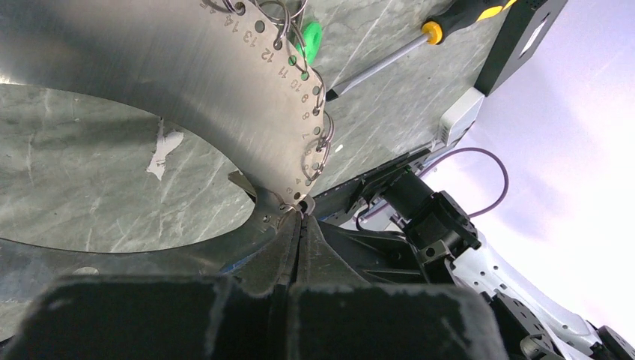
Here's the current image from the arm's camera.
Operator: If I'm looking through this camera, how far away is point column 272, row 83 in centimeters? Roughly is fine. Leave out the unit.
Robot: 12
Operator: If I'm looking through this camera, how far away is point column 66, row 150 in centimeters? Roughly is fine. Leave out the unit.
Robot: 13
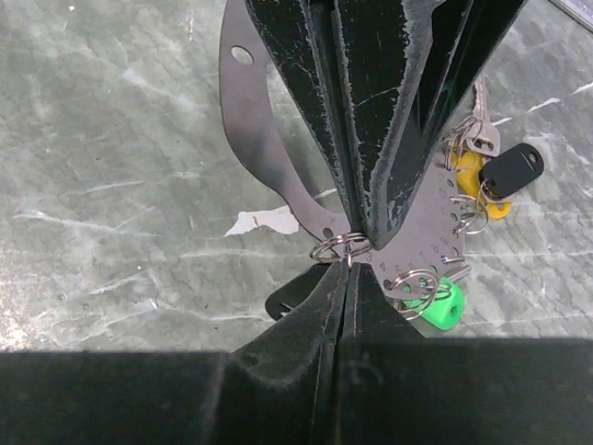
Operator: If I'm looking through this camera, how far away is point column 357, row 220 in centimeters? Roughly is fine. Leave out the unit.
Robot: 14
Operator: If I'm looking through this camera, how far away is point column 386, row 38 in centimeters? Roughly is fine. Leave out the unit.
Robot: 9
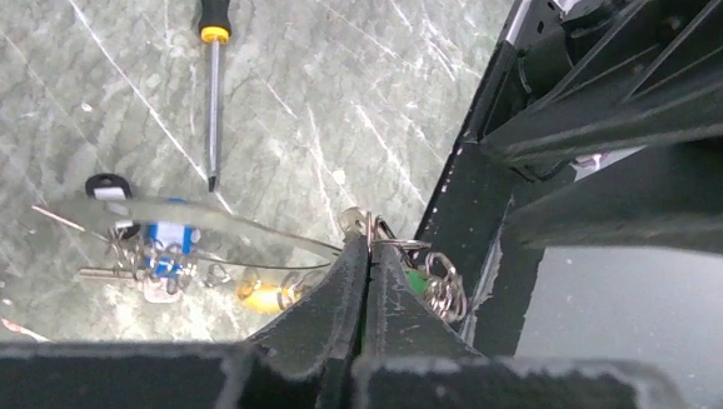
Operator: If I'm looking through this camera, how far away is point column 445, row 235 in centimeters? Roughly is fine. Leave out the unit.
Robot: 42
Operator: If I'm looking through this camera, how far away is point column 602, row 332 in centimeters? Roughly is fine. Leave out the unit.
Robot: 48
